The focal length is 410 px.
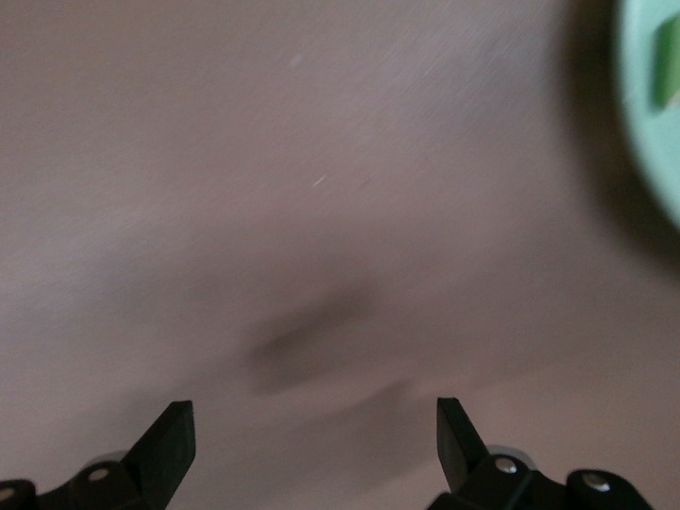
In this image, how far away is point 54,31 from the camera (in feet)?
0.492

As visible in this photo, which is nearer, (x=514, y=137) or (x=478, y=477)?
(x=478, y=477)

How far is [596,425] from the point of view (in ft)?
0.600

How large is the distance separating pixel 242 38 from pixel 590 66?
5.14 inches

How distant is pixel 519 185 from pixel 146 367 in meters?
0.172

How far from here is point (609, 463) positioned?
187 mm

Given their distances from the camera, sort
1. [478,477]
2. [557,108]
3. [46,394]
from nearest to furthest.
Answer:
1. [478,477]
2. [557,108]
3. [46,394]

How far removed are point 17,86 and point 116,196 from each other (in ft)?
0.172

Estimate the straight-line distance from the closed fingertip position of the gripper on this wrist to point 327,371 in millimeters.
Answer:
17

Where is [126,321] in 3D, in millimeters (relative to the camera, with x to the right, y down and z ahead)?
(-90, 27, 171)

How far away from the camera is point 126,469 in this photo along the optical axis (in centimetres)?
11.1

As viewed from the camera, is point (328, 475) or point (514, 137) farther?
point (328, 475)

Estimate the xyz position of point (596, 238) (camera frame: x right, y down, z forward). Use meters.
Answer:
(0.103, -0.007, 0.165)

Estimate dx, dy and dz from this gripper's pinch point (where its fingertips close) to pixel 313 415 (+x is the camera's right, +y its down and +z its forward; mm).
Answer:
(-2, 10, 16)

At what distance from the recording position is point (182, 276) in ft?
0.549

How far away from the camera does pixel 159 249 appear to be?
0.542 feet

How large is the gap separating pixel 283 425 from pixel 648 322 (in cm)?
16.3

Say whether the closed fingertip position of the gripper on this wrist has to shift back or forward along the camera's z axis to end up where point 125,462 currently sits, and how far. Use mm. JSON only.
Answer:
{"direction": "back", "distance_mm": 51}

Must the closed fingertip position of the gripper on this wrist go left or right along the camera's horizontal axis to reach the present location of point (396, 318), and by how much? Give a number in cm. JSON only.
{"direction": "right", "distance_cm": 3.4}

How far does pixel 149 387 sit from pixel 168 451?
58 millimetres

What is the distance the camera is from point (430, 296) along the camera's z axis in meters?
0.171

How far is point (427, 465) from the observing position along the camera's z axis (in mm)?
185

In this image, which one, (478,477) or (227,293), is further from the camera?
(227,293)

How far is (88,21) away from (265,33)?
0.065 metres

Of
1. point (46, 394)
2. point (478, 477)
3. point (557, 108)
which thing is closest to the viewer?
point (478, 477)

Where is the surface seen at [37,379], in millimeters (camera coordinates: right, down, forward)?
(-131, 53, 175)

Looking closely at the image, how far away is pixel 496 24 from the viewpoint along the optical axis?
15.1cm
